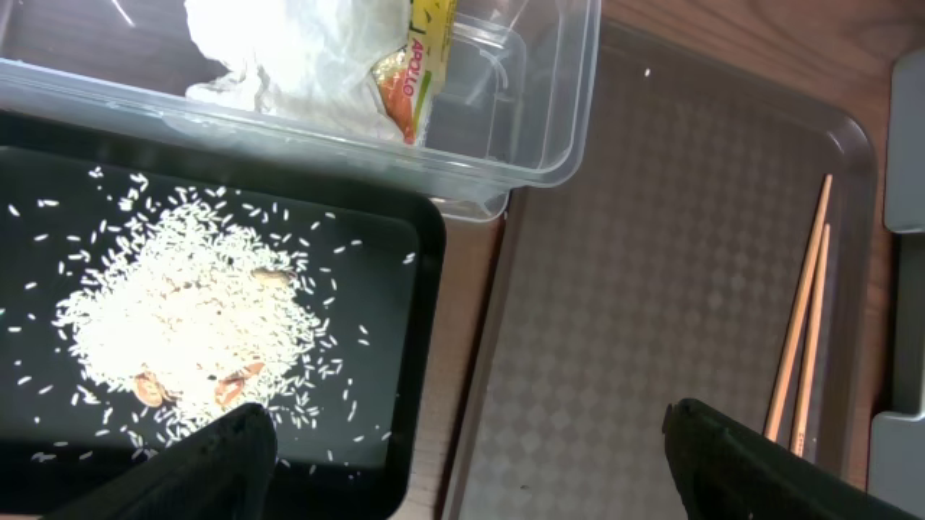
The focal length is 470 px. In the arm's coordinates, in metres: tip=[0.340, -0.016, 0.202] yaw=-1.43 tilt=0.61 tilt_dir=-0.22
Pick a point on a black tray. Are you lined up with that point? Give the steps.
Black tray: pixel (49, 150)
Going straight down, the gripper lands at: (384, 349)
Gap right in the picture ≈ -0.191 m
Gap up in the picture ≈ 0.112 m
Picture right, in the arm's axes = (cos(yaw), sin(yaw)) = (cos(-1.43), sin(-1.43)) = (0.140, -0.990)
Picture up, in the arm's axes = (-sin(yaw), cos(yaw)) = (0.990, 0.140)
Move = gap right * picture right + gap up * picture up = -0.191 * (0.140, -0.990) + 0.112 * (0.990, 0.140) = (0.084, 0.205) m
New position = tip + move = (0.340, -0.016) + (0.084, 0.205) = (0.424, 0.189) m
Length of the move = sqrt(0.084^2 + 0.205^2) = 0.222 m
Lined up (within 0.02 m)? 0.222 >= 0.02, so no
